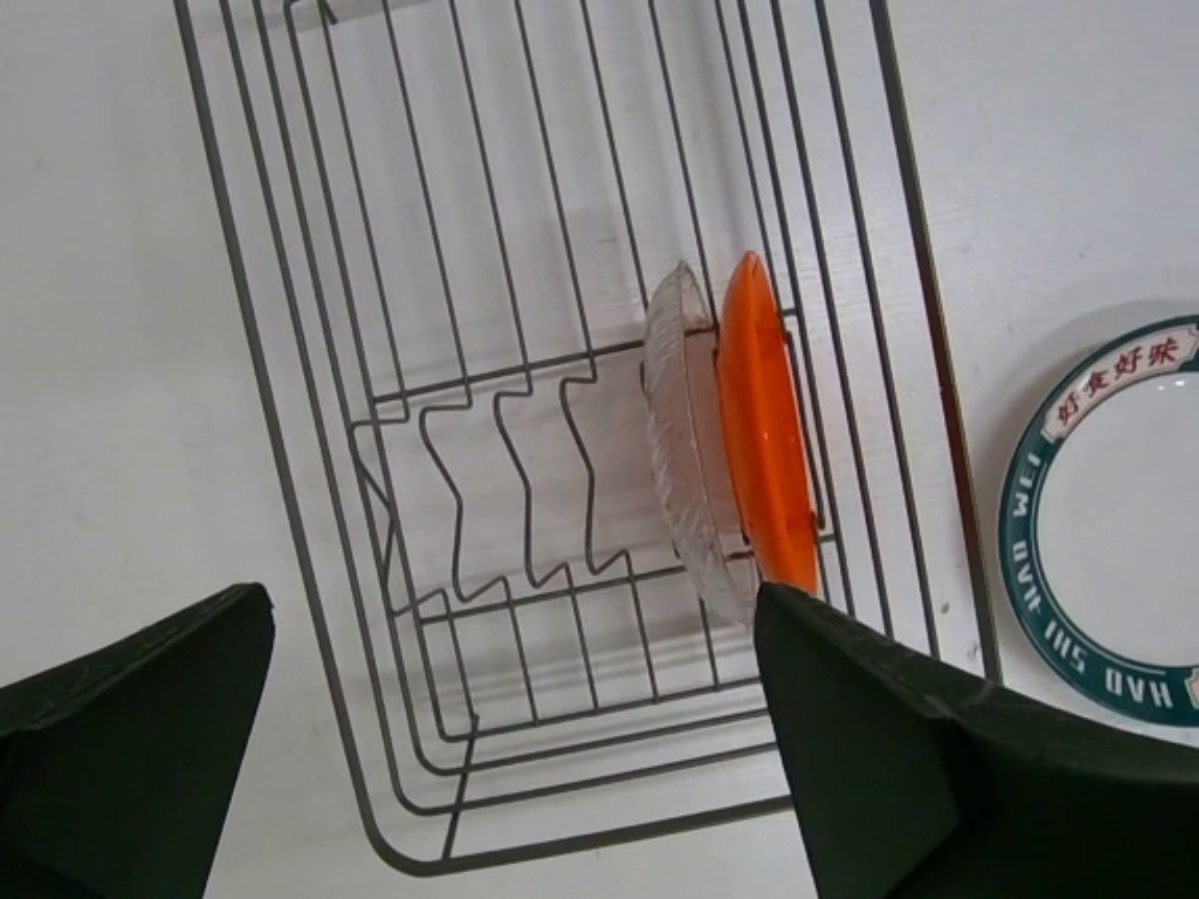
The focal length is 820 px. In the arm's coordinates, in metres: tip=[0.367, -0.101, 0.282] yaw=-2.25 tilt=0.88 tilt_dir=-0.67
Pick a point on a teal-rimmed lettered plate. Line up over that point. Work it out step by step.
Teal-rimmed lettered plate: pixel (1099, 501)
Going straight down, the gripper lands at: (533, 536)
Gap right in the image ≈ 0.285 m
Gap up in the image ≈ 0.017 m
Image right, in the arm's axes = (cos(yaw), sin(yaw)) = (cos(-2.25), sin(-2.25)) = (-0.628, -0.778)
Image up, in the arm's axes = (-sin(yaw), cos(yaw)) = (0.778, -0.628)
Move = gap right × image right + gap up × image up = 0.285 × (-0.628, -0.778) + 0.017 × (0.778, -0.628) = (-0.166, -0.232) m
New position = tip + move = (0.367, -0.101) + (-0.166, -0.232) = (0.201, -0.333) m
Length of the move = √((-0.166)² + (-0.232)²) = 0.285 m
Lined up already (within 0.02 m)? 0.285 ≥ 0.02, so no
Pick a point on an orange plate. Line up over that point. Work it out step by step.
Orange plate: pixel (755, 397)
Going straight down, the gripper lands at: (533, 536)
Gap right in the image ≈ 0.080 m
Gap up in the image ≈ 0.054 m
Image right, in the arm's axes = (cos(yaw), sin(yaw)) = (cos(-2.25), sin(-2.25)) = (-0.628, -0.778)
Image up, in the arm's axes = (-sin(yaw), cos(yaw)) = (0.778, -0.628)
Move = gap right × image right + gap up × image up = 0.080 × (-0.628, -0.778) + 0.054 × (0.778, -0.628) = (-0.008, -0.096) m
New position = tip + move = (0.367, -0.101) + (-0.008, -0.096) = (0.359, -0.197) m
Length of the move = √((-0.008)² + (-0.096)²) = 0.096 m
Lined up already (within 0.02 m)? 0.096 ≥ 0.02, so no
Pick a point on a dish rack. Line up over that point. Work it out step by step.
Dish rack: pixel (463, 186)
Going straight down, the gripper lands at: (533, 536)
Gap right in the image ≈ -0.033 m
Gap up in the image ≈ 0.174 m
Image right, in the arm's axes = (cos(yaw), sin(yaw)) = (cos(-2.25), sin(-2.25)) = (-0.628, -0.778)
Image up, in the arm's axes = (-sin(yaw), cos(yaw)) = (0.778, -0.628)
Move = gap right × image right + gap up × image up = -0.033 × (-0.628, -0.778) + 0.174 × (0.778, -0.628) = (0.156, -0.084) m
New position = tip + move = (0.367, -0.101) + (0.156, -0.084) = (0.523, -0.185) m
Length of the move = √(0.156² + (-0.084)²) = 0.177 m
Lined up already (within 0.02 m)? 0.177 ≥ 0.02, so no
